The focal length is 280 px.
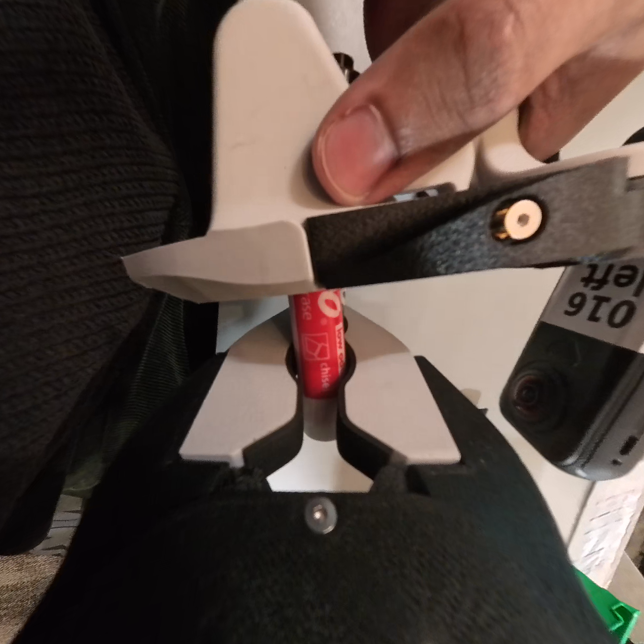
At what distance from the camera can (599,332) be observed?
9.5 cm

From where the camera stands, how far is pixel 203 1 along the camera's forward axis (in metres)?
0.176

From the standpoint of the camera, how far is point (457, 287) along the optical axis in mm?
222

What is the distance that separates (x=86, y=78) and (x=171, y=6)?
0.117m

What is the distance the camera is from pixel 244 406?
2.98 inches

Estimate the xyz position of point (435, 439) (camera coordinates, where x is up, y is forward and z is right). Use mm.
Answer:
(-29, 68, 28)

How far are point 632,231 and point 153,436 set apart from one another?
0.108 m

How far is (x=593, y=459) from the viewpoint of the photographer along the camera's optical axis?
0.301 feet

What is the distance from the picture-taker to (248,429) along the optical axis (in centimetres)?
7.0

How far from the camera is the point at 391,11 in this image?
7.5cm

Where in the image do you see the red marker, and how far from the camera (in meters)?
[317,348], 0.089 meters

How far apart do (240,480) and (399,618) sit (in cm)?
3.5

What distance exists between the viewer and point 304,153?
6.1 cm

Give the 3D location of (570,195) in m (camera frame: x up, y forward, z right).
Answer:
(0.021, 0.047, 0.042)

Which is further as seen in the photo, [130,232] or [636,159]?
[130,232]

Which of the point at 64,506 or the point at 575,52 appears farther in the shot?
the point at 64,506

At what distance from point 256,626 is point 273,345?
71mm

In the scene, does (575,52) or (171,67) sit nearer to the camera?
(575,52)
